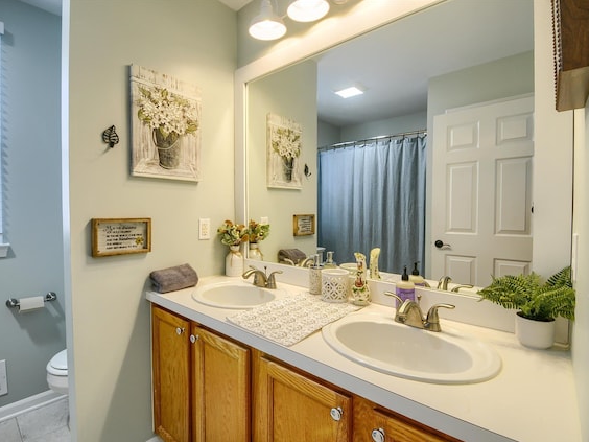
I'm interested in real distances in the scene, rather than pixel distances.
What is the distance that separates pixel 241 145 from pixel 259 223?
0.51 metres

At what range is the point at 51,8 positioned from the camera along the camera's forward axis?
196cm

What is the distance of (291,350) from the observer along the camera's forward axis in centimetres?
93

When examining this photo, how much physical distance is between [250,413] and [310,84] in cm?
158

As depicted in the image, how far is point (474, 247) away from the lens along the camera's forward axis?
114cm

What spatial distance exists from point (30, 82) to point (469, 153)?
2.56 meters

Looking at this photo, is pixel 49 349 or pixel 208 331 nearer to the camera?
pixel 208 331

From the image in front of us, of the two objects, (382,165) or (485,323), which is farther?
(382,165)

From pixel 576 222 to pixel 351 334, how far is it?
2.49ft

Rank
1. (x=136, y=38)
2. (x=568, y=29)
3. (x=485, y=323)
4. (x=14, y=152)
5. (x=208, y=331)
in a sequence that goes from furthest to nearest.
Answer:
(x=14, y=152), (x=136, y=38), (x=208, y=331), (x=485, y=323), (x=568, y=29)

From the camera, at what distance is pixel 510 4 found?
1.04 m

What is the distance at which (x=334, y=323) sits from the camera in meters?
1.11

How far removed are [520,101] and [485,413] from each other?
97 centimetres

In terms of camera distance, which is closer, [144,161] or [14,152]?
[144,161]

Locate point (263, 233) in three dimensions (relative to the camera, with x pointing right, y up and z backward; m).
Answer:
(-0.19, -0.08, -1.90)

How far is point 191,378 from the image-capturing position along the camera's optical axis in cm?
140

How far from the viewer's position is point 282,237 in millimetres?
1856

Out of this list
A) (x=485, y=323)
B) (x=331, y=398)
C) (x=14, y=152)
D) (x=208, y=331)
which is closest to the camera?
(x=331, y=398)

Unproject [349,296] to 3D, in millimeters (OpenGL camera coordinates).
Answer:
(248, -338, -1359)

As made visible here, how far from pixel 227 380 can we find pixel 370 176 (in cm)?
108

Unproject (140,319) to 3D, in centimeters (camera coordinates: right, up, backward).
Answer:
(-81, -52, -159)

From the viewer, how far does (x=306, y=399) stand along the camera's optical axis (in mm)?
911

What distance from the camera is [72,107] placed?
133cm
